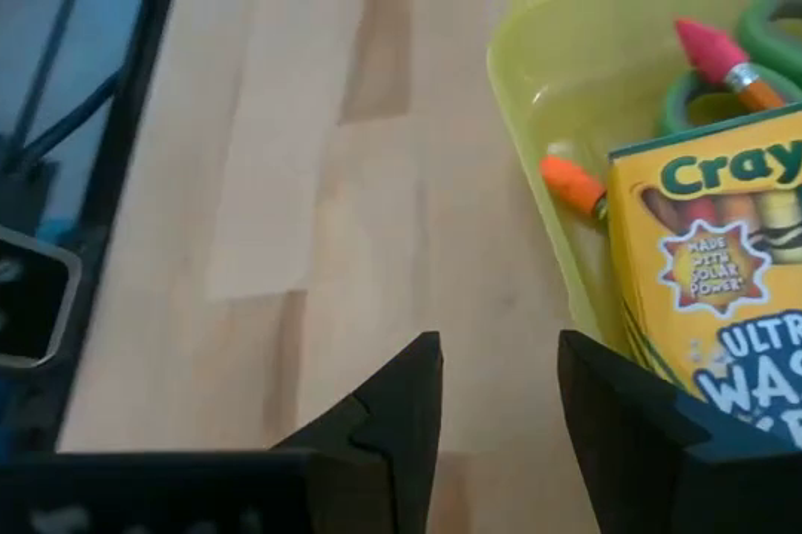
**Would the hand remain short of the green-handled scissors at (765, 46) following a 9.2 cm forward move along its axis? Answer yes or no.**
No

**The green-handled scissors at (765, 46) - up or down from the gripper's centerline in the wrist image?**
Up

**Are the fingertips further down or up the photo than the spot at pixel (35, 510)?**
Up

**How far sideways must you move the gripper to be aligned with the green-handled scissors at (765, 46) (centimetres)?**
8.1 cm to the right

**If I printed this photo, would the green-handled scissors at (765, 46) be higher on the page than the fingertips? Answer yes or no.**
Yes

